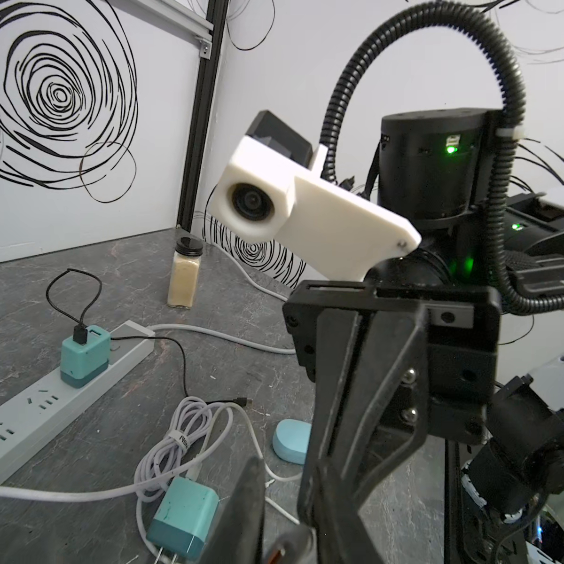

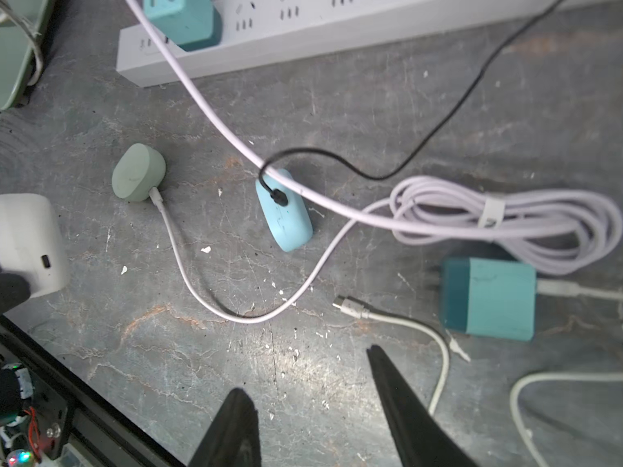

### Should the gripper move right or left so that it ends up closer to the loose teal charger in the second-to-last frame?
left

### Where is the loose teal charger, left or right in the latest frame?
right

